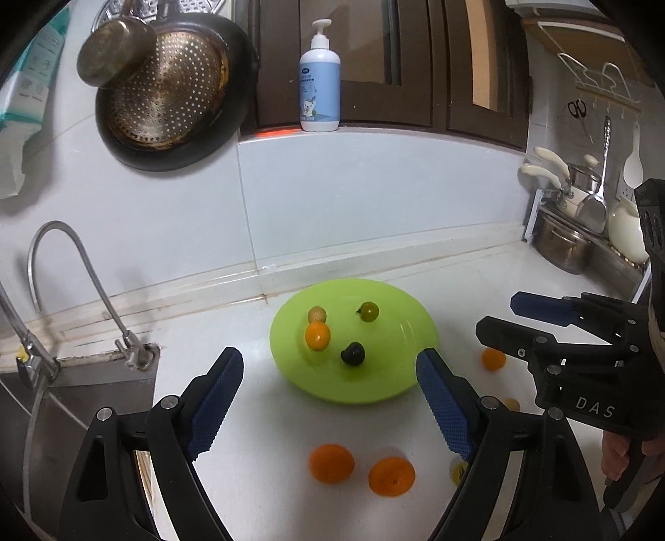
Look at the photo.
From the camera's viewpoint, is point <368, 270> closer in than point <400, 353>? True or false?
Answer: false
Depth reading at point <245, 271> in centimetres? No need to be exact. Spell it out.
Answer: thirty-nine centimetres
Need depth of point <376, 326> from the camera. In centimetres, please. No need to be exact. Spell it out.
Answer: thirty-five centimetres
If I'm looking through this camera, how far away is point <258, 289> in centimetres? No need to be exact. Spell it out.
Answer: forty-one centimetres
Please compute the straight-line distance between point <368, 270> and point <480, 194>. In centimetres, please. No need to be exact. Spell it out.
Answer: thirty-one centimetres
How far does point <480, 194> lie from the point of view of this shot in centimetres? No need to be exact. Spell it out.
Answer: forty-six centimetres
